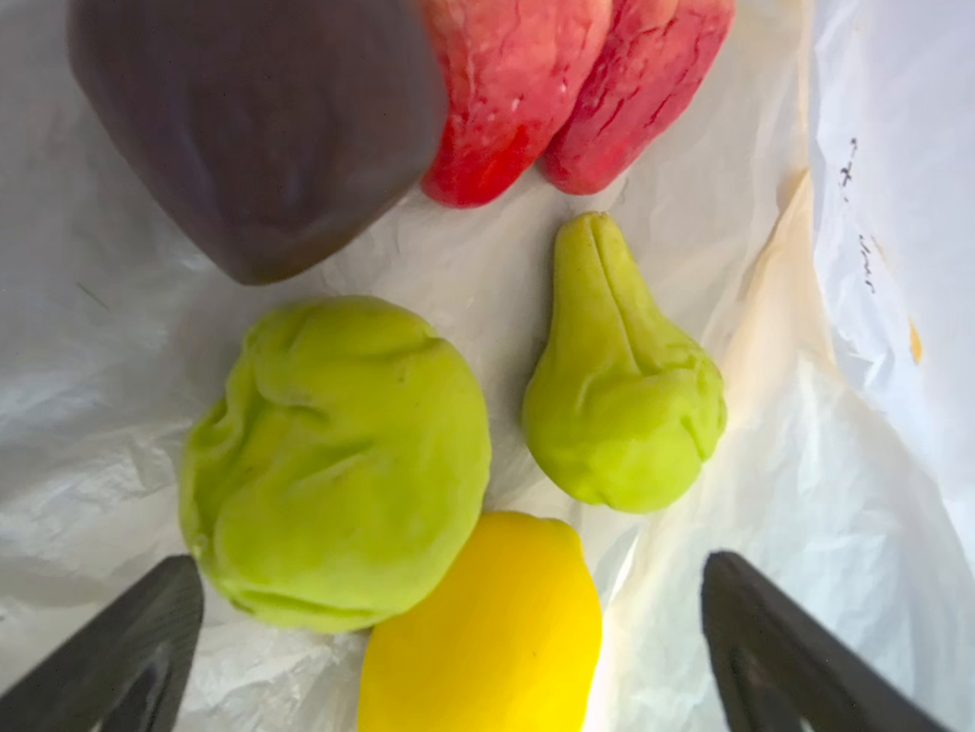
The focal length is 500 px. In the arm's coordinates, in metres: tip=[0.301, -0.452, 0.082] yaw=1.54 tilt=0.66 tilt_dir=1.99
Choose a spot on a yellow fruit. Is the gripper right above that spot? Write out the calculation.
Yellow fruit: pixel (478, 669)
Going straight down, the gripper lands at: (421, 577)
Error right in the image ≈ 0.024 m
Error up in the image ≈ -0.044 m
Image right, in the arm's axes = (cos(yaw), sin(yaw)) = (cos(1.54), sin(1.54)) = (0.031, 1.000)
Image up, in the arm's axes = (-sin(yaw), cos(yaw)) = (-1.000, 0.031)
Move = error right * image right + error up * image up = 0.024 * (0.031, 1.000) + (-0.044) * (-1.000, 0.031) = (0.045, 0.023) m
Goal = tip + move = (0.301, -0.452) + (0.045, 0.023) = (0.346, -0.429) m
Distance to move = sqrt(0.045^2 + 0.023^2) = 0.051 m
Lined up (within 0.02 m)? 0.051 >= 0.02, so no
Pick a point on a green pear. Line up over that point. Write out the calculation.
Green pear: pixel (622, 411)
Going straight down, the gripper lands at: (421, 577)
Error right in the image ≈ 0.076 m
Error up in the image ≈ 0.010 m
Image right, in the arm's axes = (cos(yaw), sin(yaw)) = (cos(1.54), sin(1.54)) = (0.031, 1.000)
Image up, in the arm's axes = (-sin(yaw), cos(yaw)) = (-1.000, 0.031)
Move = error right * image right + error up * image up = 0.076 * (0.031, 1.000) + 0.010 * (-1.000, 0.031) = (-0.008, 0.076) m
Goal = tip + move = (0.301, -0.452) + (-0.008, 0.076) = (0.293, -0.376) m
Distance to move = sqrt((-0.008)^2 + 0.076^2) = 0.076 m
Lined up before the move (within 0.02 m)? 0.076 >= 0.02, so no
